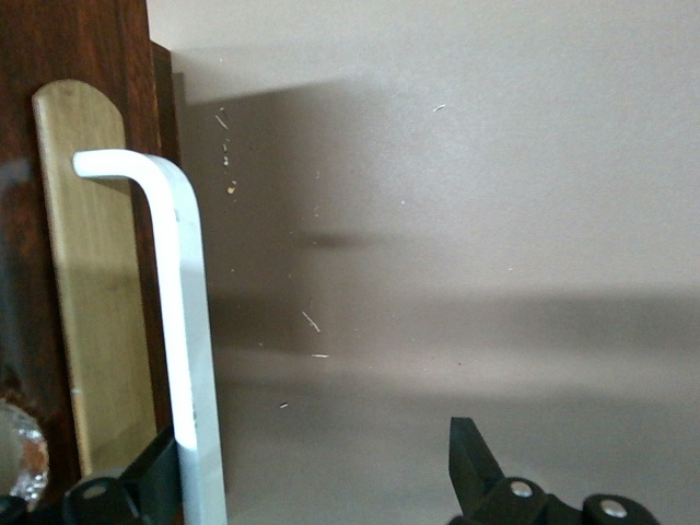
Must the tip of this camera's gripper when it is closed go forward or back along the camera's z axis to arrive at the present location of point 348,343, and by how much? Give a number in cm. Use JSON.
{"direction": "forward", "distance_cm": 10.6}

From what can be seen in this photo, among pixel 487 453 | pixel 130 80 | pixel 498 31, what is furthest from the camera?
pixel 498 31

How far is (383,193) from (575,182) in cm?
10.3

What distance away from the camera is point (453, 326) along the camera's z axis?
248mm

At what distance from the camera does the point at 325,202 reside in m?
0.262

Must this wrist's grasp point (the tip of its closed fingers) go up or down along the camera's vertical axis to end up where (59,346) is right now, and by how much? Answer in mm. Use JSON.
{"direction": "up", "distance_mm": 37}

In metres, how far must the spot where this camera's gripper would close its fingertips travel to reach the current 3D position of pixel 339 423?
0.122

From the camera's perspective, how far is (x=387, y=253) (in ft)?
0.834

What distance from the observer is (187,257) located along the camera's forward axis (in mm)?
125

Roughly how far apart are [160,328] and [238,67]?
0.598ft

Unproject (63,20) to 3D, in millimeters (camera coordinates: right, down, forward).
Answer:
(-93, -80, 136)

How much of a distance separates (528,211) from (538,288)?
4.2 cm

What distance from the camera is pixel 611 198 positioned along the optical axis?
0.215 metres

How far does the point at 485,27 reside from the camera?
0.222 m

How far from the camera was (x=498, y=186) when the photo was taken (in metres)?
0.230

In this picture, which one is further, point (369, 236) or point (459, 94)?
point (369, 236)

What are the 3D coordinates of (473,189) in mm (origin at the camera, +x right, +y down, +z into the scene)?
(66, -43, 235)

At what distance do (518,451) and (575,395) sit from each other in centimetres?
4.7

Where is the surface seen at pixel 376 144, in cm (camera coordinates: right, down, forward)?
(1.4, -7.1, 24.7)

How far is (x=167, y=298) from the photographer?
12.4 cm

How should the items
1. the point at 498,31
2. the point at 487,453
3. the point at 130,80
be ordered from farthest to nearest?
1. the point at 498,31
2. the point at 130,80
3. the point at 487,453

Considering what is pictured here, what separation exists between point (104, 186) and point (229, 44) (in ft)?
0.551

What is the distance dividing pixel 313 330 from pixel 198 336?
0.150 m

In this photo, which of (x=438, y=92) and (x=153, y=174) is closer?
(x=153, y=174)

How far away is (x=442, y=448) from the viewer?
10.26 inches

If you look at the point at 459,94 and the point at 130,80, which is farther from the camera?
the point at 459,94

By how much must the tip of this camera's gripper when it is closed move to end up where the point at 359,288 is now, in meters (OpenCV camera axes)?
(0.014, -0.049, 0.098)
